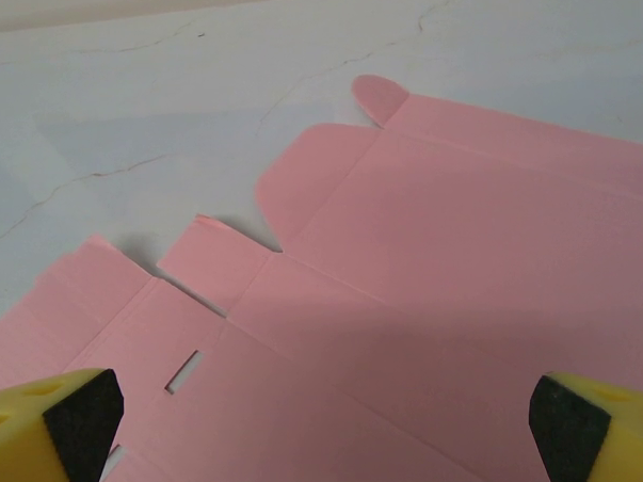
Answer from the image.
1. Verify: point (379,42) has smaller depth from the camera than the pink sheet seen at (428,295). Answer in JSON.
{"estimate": false}
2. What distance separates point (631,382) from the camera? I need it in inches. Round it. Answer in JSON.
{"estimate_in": 6}
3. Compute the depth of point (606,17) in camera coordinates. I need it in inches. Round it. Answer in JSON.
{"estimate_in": 11}
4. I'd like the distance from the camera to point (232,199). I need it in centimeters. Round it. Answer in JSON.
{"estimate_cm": 24}
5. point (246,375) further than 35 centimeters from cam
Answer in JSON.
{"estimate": false}
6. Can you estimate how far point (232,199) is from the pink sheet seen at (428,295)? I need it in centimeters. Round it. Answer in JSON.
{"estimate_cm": 12}
